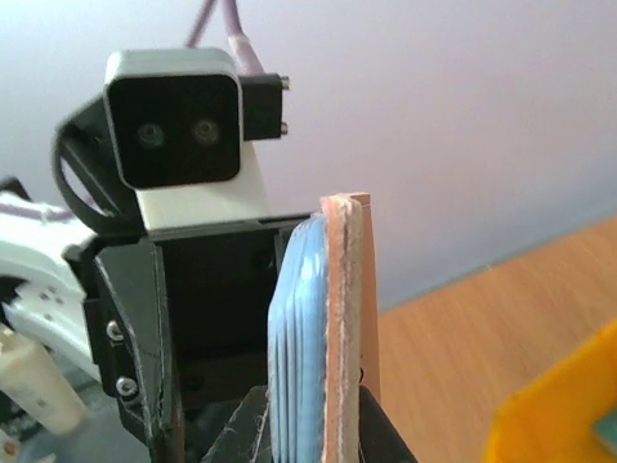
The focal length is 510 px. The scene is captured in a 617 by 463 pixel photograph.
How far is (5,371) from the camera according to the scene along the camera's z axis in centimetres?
69.1

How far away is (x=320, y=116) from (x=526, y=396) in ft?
1.37

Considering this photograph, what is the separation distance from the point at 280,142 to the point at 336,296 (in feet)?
2.05

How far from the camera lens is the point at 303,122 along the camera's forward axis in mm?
661

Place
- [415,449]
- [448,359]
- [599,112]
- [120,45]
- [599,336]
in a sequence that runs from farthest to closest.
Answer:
[599,112] > [120,45] > [448,359] > [415,449] > [599,336]

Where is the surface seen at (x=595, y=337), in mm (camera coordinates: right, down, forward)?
(229, 85, 402)

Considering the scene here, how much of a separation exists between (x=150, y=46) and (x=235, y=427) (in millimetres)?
623

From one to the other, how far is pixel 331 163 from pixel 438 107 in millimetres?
157

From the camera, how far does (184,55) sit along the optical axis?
0.536 feet

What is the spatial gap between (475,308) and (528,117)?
0.870 ft

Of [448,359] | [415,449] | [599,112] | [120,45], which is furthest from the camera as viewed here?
[599,112]

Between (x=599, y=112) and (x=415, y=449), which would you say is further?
(x=599, y=112)

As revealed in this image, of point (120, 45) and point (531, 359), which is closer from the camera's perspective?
point (531, 359)

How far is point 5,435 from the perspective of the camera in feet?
2.53

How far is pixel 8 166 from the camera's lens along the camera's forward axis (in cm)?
67.2

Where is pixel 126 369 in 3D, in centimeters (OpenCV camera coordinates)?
(-6.2, 4.7, 17.2)

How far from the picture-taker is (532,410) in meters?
0.39

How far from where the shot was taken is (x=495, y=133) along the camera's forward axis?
678 millimetres

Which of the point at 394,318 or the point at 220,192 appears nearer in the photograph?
the point at 220,192

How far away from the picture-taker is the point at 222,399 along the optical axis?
0.631ft

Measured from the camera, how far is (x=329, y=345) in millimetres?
62

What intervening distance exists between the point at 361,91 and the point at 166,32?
24.9cm

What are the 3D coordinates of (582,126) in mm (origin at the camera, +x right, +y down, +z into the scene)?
(368, -141, 677)
